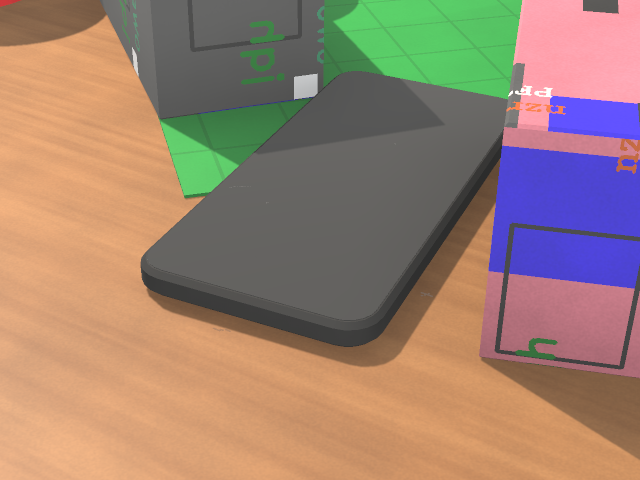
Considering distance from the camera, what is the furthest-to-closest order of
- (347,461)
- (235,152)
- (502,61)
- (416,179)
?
(502,61) → (235,152) → (416,179) → (347,461)

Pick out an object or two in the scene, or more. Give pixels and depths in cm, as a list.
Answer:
- phone (335,209): 32.3 cm

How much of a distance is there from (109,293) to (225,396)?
0.182 feet

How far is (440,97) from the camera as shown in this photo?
1.275 ft

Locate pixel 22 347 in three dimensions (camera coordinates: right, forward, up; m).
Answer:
(-0.077, 0.282, -0.028)

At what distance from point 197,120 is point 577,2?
0.14 metres

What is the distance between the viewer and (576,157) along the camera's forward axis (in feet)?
0.80

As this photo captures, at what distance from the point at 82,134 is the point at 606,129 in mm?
204

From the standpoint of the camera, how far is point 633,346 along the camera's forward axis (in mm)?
268

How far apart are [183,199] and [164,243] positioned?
0.135 ft

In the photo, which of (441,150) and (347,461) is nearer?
(347,461)

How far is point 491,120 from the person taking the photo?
1.225 feet

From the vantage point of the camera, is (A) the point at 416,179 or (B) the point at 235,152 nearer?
(A) the point at 416,179

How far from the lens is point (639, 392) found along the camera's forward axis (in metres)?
0.27

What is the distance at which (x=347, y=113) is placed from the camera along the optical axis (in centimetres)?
37.7

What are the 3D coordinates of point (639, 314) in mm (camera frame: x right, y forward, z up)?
(77, 263, -18)

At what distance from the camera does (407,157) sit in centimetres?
35.1

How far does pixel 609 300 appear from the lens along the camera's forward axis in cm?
26.2
